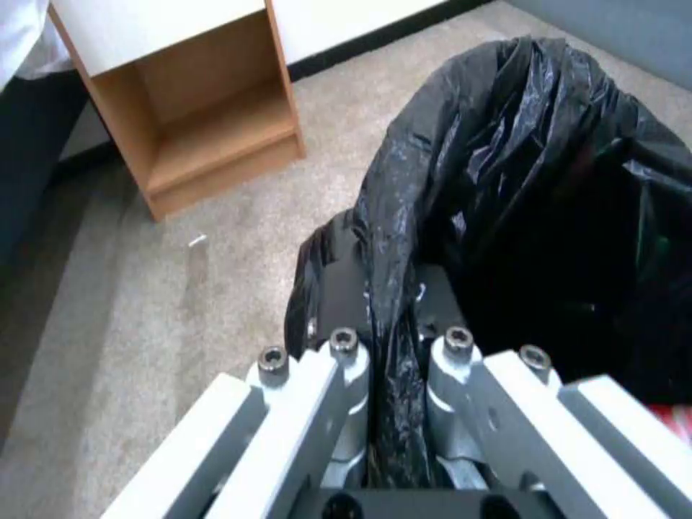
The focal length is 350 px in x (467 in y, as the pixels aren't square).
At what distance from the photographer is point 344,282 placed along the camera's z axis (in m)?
0.111

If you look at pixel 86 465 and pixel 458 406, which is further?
pixel 86 465

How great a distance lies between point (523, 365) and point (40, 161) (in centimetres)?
87.0

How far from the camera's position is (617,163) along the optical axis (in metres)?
0.152

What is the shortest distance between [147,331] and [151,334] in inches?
0.42

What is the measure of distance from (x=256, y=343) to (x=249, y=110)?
0.578 m

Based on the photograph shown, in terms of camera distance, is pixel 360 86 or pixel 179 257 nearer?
pixel 179 257

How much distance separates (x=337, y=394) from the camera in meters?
0.083

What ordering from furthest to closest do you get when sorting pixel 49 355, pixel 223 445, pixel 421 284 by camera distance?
pixel 49 355, pixel 421 284, pixel 223 445

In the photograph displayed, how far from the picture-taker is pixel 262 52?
3.491 feet

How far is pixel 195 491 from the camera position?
64 mm

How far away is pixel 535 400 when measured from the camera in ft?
0.227

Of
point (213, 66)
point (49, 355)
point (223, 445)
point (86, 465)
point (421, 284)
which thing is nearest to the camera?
point (223, 445)

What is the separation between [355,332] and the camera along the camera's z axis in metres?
0.092

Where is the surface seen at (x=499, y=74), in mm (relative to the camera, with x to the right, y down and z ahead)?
(61, -54, 138)

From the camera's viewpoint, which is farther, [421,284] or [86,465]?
[86,465]

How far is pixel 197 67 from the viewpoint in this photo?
1.033m

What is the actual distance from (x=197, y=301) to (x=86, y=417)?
0.225 m

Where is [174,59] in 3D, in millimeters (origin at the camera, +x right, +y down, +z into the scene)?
(-485, -429, 1008)

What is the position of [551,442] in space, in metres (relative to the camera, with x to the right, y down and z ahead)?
(0.036, 0.024, 0.061)

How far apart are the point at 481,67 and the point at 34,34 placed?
76.6 centimetres

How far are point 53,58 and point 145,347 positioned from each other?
0.503m

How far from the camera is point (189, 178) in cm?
87.0
